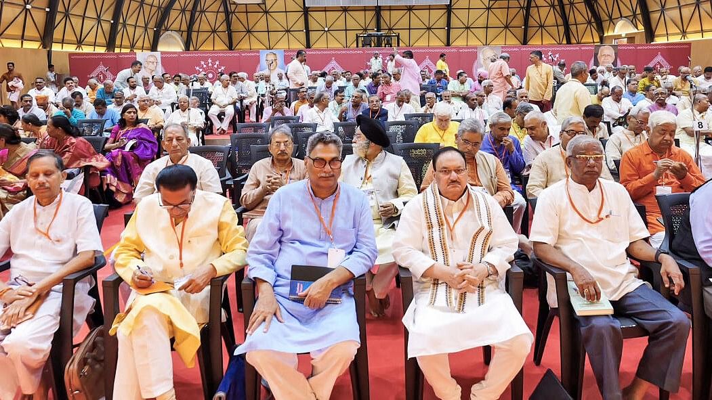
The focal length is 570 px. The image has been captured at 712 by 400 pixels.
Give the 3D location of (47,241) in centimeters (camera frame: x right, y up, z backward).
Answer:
(-156, -21, -286)

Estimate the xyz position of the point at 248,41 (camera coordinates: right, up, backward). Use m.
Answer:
(-5.20, 7.69, -27.47)

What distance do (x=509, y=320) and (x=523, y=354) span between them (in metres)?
0.15

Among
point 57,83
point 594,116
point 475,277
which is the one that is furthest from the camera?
point 57,83

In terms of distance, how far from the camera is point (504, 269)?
8.57 ft

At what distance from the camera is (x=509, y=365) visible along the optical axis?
242 centimetres

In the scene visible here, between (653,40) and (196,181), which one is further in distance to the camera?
(653,40)

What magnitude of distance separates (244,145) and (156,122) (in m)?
3.98

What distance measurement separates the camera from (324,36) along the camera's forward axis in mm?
27250

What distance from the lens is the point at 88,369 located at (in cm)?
253

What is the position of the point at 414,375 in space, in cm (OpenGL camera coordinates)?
(27, -80, -255)

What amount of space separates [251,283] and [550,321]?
153 cm

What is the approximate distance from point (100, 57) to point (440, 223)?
1634 centimetres

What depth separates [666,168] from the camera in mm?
3564

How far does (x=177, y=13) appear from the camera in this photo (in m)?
25.8

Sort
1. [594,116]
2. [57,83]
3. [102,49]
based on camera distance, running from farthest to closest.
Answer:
[102,49] → [57,83] → [594,116]

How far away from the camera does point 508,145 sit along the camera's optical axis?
454 centimetres

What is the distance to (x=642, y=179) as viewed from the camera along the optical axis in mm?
3730

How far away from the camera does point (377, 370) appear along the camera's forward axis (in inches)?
119

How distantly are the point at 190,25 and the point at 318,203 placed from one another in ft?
85.1

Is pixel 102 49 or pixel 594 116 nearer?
pixel 594 116

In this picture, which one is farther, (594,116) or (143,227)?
(594,116)

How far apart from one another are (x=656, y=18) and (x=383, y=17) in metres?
11.6
